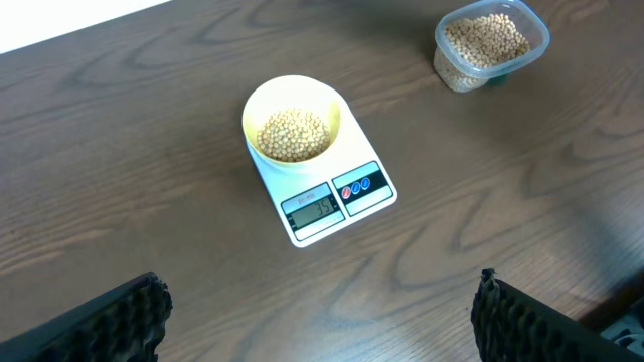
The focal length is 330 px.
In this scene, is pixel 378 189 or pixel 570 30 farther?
pixel 570 30

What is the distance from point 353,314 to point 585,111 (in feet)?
1.58

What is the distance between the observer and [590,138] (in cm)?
49.6

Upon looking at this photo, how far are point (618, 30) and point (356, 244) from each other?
619 mm

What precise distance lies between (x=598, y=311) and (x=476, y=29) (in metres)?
0.42

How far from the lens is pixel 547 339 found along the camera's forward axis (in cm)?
6.9

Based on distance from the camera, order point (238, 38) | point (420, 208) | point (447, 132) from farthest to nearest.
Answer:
point (238, 38)
point (447, 132)
point (420, 208)

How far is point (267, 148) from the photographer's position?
0.41 meters

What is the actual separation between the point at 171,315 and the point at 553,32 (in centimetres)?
74.3

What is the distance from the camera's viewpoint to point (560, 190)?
0.46m

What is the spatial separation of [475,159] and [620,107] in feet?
0.90

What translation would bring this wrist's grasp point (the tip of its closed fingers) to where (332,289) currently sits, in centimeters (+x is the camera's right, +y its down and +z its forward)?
(1.1, 9.8, 30.4)

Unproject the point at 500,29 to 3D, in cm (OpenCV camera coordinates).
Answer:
(27.1, -23.4, 49.9)

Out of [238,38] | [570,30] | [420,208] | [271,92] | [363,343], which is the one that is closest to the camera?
[363,343]

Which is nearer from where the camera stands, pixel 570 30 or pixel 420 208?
pixel 420 208

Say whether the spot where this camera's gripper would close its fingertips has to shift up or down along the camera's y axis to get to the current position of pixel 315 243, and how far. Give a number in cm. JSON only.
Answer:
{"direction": "down", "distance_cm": 4.6}

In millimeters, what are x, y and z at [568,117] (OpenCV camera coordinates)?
(382, -101, 507)

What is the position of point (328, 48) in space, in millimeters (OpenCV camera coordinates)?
(7, -216, 531)

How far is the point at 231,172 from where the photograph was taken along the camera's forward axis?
0.45m

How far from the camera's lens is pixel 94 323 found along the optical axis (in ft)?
0.23

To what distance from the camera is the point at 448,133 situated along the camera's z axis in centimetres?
48.6

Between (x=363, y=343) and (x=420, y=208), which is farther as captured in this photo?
(x=420, y=208)

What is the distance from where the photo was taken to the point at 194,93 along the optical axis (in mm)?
489

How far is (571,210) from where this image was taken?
45.2 centimetres

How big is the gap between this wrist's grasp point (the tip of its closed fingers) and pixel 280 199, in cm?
32.4

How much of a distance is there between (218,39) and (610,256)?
65.1 centimetres

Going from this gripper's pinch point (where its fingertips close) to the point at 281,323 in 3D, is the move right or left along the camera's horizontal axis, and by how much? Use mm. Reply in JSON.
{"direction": "left", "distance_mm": 50}
